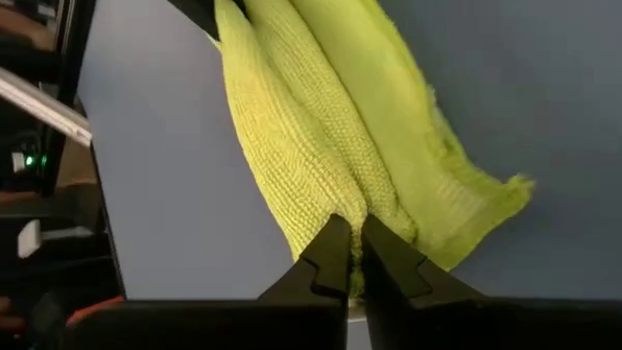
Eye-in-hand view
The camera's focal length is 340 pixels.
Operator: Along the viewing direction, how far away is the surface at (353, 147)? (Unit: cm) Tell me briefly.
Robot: From the viewpoint of this photo, the surface at (353, 147) is 11.0 centimetres away.
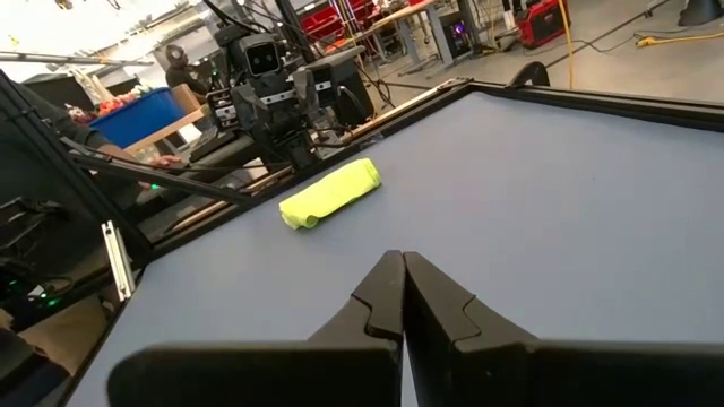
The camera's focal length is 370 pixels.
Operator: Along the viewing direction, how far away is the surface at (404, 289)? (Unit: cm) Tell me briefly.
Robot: From the viewpoint of this photo, the surface at (404, 289) is 7.9 centimetres away.
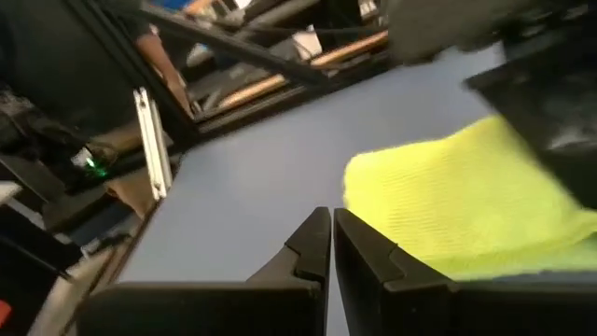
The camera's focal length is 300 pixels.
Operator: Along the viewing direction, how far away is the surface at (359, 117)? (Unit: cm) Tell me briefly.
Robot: From the viewpoint of this photo, the surface at (359, 117) is 35.6 centimetres away.
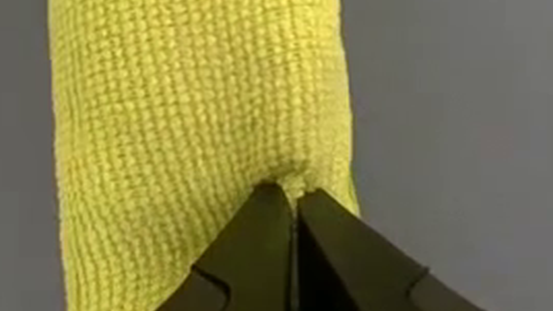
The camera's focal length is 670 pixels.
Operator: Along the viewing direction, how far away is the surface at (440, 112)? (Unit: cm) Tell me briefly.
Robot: From the viewpoint of this photo, the surface at (440, 112) is 13.1 centimetres away.
